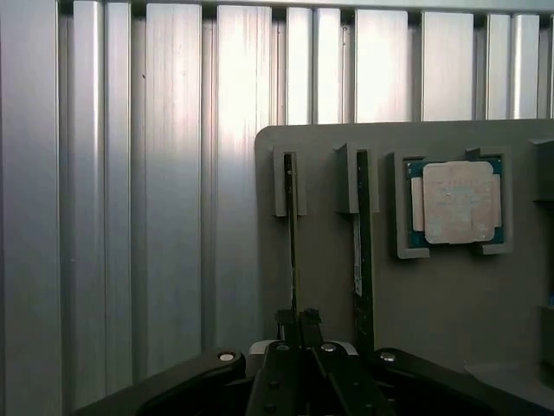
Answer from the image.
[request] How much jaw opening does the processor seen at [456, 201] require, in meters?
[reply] I'd put it at 0.049 meters.
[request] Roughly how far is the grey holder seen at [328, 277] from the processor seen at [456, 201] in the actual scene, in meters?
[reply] ~0.079 meters
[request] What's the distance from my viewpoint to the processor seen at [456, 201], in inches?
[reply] Maybe 7.0 inches.
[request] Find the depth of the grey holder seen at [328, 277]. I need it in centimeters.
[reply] 18.9 centimeters, roughly.
